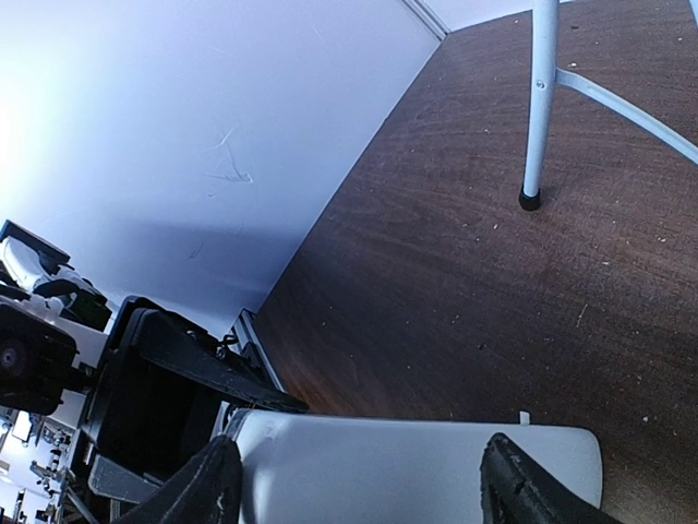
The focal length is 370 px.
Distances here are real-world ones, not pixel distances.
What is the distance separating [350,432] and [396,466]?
17 millimetres

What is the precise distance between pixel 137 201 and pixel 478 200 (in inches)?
21.18

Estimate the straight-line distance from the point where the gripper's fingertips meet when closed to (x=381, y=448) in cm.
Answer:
0.7

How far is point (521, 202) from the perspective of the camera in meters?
0.304

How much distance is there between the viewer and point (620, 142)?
262 millimetres

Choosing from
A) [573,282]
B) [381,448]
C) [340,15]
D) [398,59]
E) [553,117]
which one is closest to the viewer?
[381,448]

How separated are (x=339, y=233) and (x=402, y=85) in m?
0.383

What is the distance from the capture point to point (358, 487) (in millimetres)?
88

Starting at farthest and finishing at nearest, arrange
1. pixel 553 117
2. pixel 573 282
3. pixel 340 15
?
pixel 340 15
pixel 553 117
pixel 573 282

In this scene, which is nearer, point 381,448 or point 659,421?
point 381,448

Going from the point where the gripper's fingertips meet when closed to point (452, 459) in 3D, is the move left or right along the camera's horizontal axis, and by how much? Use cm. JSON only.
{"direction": "right", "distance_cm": 2.8}

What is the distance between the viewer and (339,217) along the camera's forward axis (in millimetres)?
589

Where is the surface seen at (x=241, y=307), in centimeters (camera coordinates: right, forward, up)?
(-21.8, 69.0, -9.2)

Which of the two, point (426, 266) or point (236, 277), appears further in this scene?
point (236, 277)

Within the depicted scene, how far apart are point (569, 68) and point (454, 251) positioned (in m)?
0.272

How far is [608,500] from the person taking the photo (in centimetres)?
15.1

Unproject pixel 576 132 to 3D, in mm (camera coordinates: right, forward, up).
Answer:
(219, 306, 125)

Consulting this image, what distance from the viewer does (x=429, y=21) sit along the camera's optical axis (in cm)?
68.2

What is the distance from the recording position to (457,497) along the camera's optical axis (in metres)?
0.092

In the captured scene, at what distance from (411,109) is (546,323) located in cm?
46.8

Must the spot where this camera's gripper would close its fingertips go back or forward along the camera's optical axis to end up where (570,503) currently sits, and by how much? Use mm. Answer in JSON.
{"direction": "back", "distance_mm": 39}

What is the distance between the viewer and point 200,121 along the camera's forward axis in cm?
57.2

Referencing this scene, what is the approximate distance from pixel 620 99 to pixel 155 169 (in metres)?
0.636

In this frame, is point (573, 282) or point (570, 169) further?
point (570, 169)

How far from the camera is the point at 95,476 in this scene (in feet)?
0.363

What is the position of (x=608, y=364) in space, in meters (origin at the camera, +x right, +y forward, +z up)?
(0.167, 0.198, -0.069)

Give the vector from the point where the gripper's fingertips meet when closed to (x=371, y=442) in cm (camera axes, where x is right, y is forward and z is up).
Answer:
(0.3, 0.4, 0.3)
